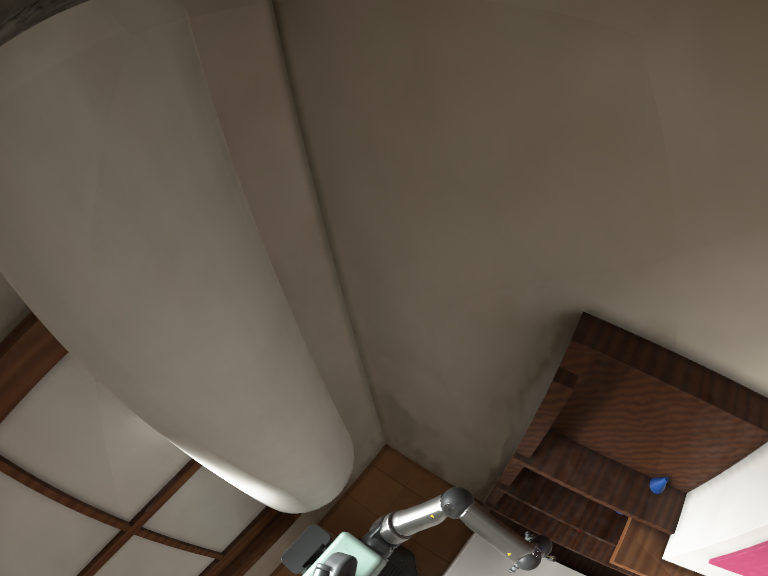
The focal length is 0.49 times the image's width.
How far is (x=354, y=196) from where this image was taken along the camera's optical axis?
1085 mm

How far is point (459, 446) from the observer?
183.5 centimetres

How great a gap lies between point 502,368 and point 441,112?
32.09 inches

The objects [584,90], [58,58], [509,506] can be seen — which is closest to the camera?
[58,58]

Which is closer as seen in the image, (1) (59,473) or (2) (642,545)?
(1) (59,473)

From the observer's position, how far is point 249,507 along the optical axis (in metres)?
1.305

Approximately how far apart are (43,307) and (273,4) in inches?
34.95

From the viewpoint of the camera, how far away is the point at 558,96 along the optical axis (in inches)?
21.50

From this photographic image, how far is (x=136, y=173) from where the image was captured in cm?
34.1

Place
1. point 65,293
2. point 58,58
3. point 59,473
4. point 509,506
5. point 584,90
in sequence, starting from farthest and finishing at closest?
point 509,506
point 59,473
point 584,90
point 65,293
point 58,58

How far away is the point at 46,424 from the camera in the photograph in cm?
54.8

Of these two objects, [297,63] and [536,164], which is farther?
[297,63]

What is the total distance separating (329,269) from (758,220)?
1.317 metres

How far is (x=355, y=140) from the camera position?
0.931 metres

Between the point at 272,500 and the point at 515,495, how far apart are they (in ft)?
2.841

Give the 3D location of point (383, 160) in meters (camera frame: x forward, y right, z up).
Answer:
(0.919, -0.001, 0.326)

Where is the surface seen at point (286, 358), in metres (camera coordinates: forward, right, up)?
(0.717, -0.194, -0.140)

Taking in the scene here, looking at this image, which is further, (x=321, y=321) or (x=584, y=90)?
(x=321, y=321)

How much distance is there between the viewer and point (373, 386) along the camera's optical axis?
202.5 cm

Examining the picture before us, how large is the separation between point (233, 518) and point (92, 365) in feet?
3.762

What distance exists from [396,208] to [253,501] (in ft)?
4.207

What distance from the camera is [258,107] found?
34.94 inches

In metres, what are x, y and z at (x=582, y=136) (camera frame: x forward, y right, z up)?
(0.565, 0.354, 0.270)
